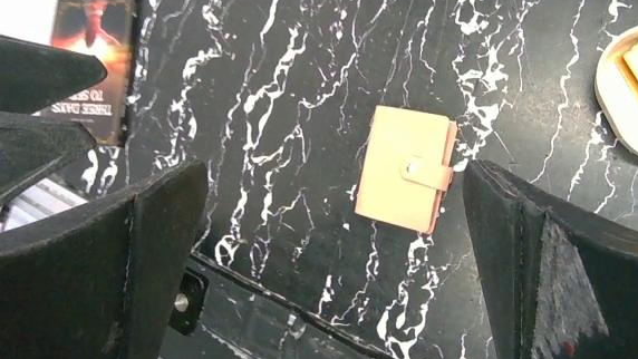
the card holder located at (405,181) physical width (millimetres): 80
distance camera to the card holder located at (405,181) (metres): 0.395
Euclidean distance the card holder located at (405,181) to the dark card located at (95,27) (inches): 19.6
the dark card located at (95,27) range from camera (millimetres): 609
